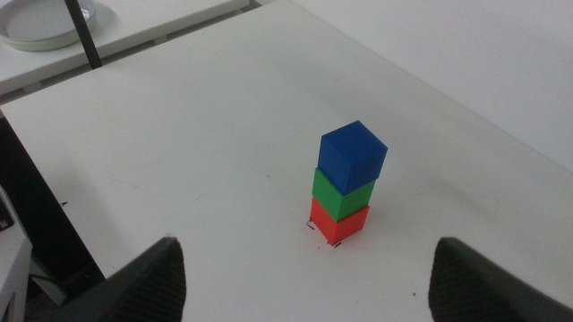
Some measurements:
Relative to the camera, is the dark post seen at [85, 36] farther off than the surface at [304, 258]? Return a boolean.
True
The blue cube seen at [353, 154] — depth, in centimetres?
Approx. 39.8 centimetres
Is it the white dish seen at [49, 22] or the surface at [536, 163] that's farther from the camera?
The white dish seen at [49, 22]
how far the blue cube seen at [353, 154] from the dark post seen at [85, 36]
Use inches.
Approx. 20.2 inches
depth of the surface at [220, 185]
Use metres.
Approx. 0.558 metres
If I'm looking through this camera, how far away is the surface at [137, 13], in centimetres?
Approx. 83.5 centimetres
